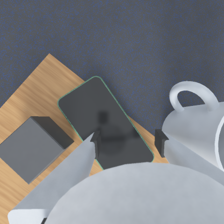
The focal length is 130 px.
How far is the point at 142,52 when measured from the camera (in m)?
0.206

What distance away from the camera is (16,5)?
0.649 ft

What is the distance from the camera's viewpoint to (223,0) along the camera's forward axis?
0.718 feet

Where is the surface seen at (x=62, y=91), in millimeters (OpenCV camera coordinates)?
(-71, -29, 196)

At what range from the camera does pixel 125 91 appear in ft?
0.663

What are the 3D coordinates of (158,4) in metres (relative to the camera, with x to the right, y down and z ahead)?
(0.075, -0.171, 0.211)

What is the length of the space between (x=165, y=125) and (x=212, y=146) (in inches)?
3.50

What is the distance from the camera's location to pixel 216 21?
0.710 feet

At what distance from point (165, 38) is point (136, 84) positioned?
0.289 feet

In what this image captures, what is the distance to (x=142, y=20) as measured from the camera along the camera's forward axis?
0.208 metres

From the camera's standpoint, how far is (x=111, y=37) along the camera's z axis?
0.204 m

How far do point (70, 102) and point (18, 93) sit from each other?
0.240 ft

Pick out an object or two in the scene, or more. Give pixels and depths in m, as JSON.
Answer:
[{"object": "phone", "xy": [108, 118], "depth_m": 0.190}, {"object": "block", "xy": [33, 147], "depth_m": 0.143}]

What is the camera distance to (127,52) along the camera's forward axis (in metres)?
0.205

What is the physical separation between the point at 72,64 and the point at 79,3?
0.093m
